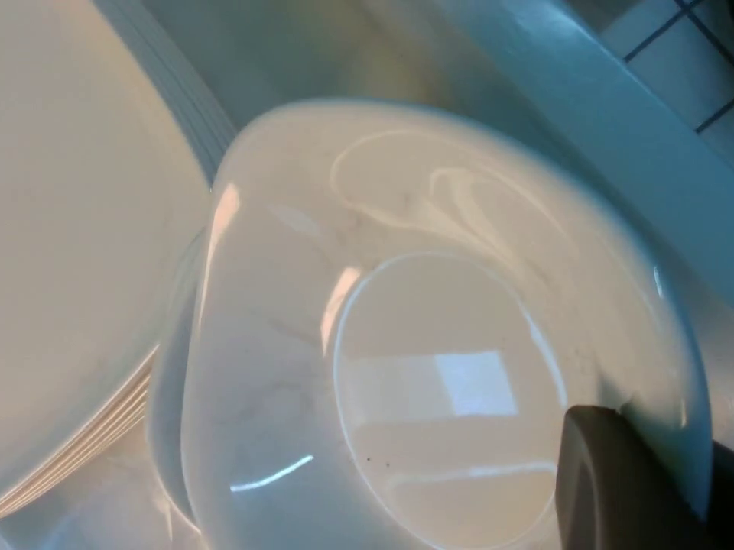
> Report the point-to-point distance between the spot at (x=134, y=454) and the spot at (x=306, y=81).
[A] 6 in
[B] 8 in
B
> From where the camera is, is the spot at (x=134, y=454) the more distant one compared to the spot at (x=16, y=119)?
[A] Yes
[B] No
A
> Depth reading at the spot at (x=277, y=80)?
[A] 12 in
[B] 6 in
A
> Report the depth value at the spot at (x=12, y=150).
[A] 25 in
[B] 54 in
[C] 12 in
C
